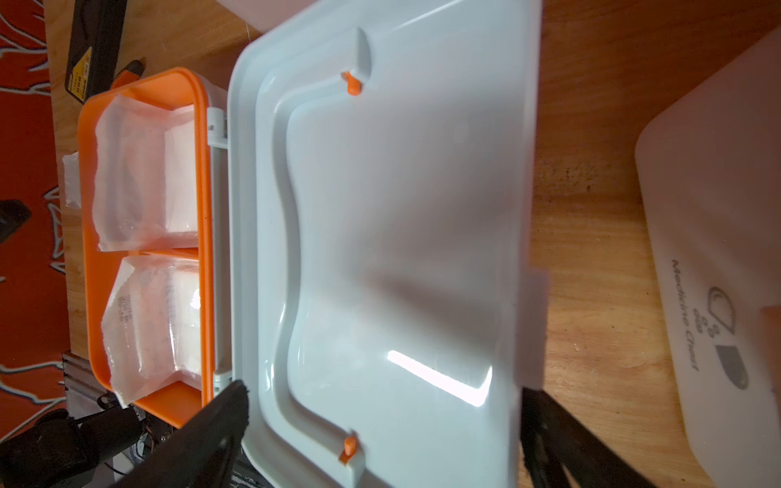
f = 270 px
Give the distance from the end effector fingertips to the lid seen at x=389, y=338.
Approximately 3.2cm.
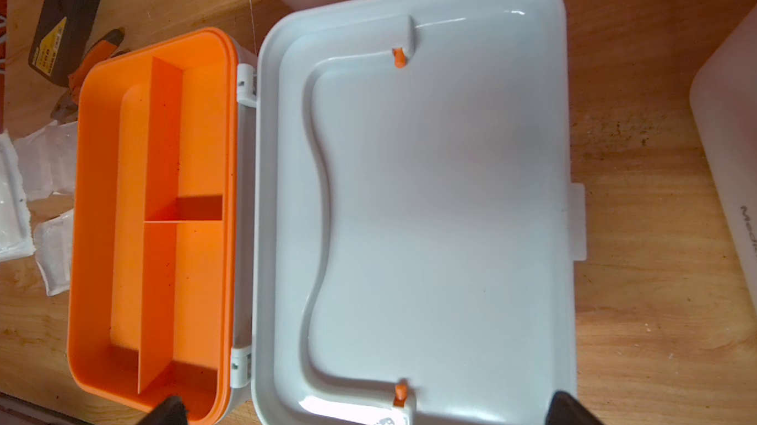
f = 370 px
Give the distance from the end effector fingertips to the orange tray seen at x=154, y=244.
Approximately 21.3cm.
